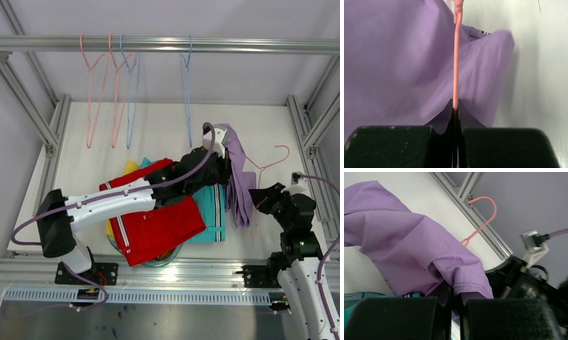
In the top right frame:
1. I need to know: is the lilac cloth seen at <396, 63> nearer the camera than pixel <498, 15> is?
yes
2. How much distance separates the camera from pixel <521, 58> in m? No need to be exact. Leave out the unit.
0.25
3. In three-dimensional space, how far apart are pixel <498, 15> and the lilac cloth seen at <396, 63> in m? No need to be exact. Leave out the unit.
0.25
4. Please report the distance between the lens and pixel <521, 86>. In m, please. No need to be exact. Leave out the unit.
0.24
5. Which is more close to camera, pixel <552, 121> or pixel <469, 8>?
pixel <552, 121>
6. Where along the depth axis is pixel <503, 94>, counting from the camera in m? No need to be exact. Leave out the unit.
0.26
